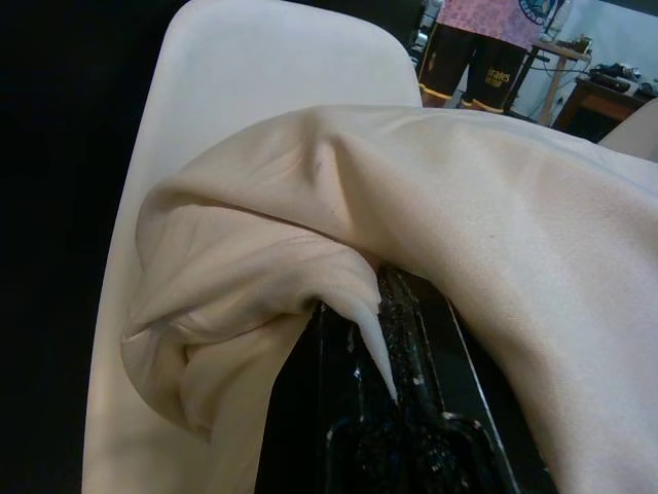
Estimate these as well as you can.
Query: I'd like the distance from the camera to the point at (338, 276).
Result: 0.082 m.
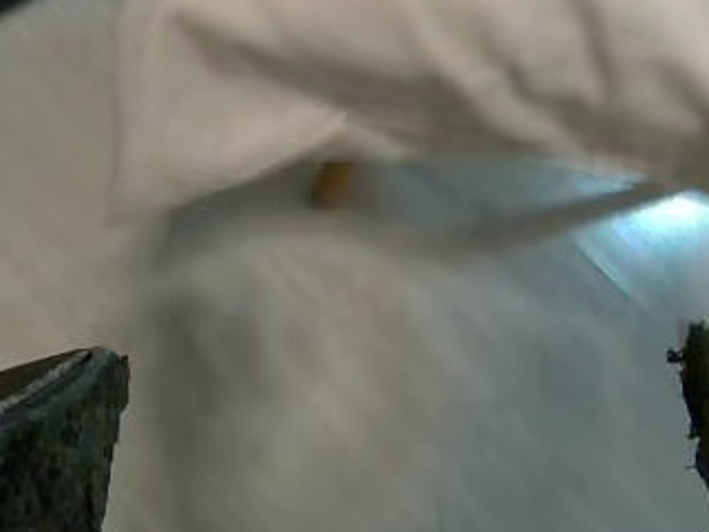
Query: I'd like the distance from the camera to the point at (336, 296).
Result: 0.743 m.
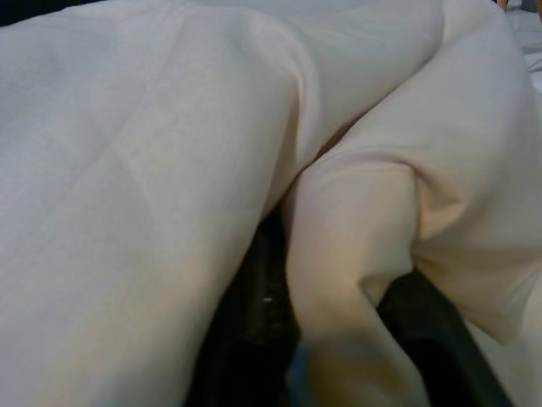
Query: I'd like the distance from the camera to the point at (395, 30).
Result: 0.103 m.
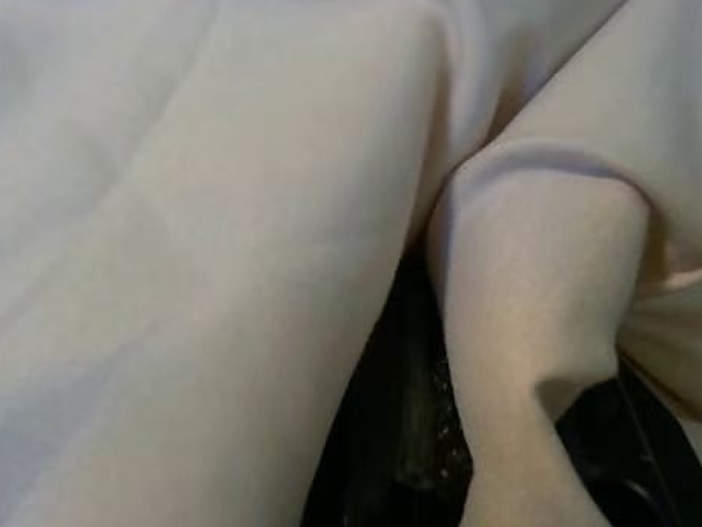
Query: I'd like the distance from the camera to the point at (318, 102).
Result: 0.076 m.
